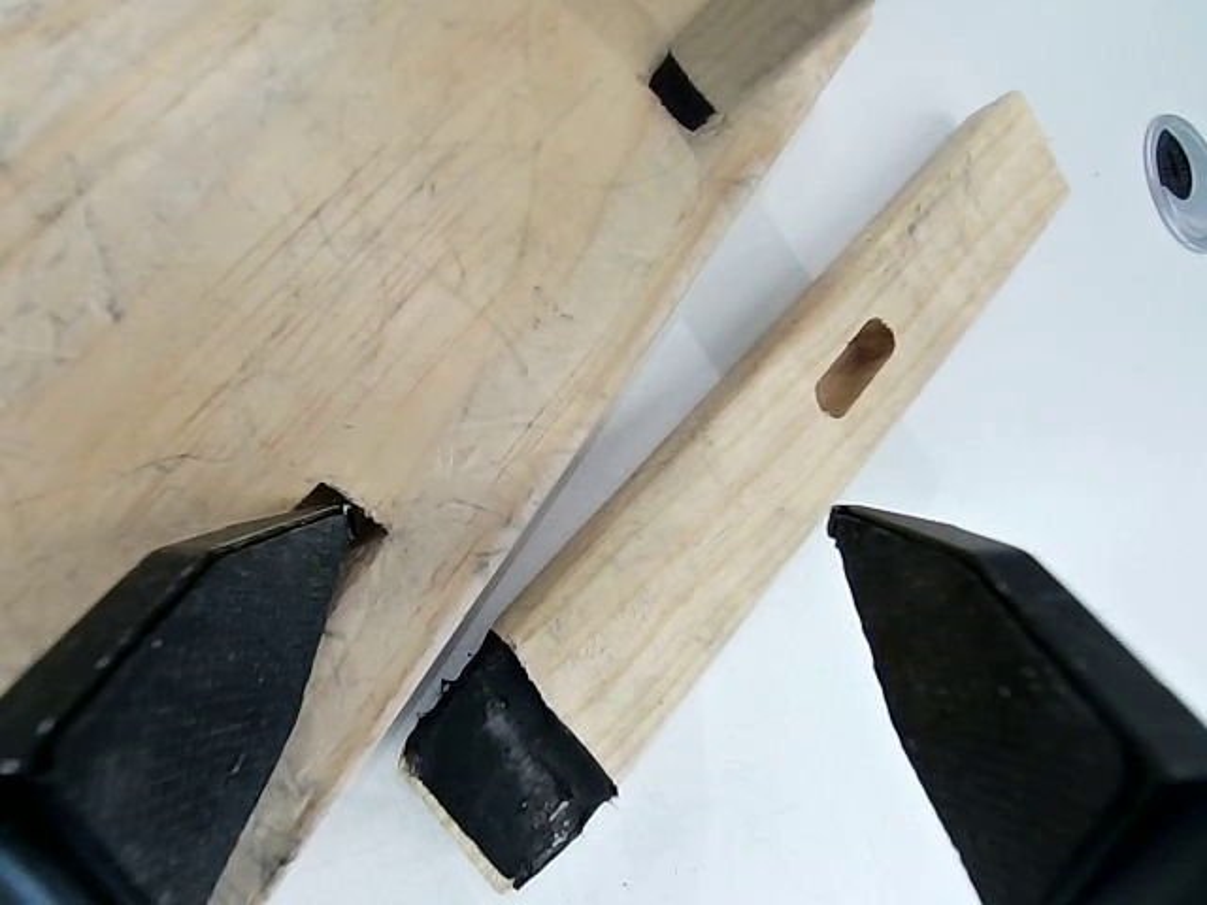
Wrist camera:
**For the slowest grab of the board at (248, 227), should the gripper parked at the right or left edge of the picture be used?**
right

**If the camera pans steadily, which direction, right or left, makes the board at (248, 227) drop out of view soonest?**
right

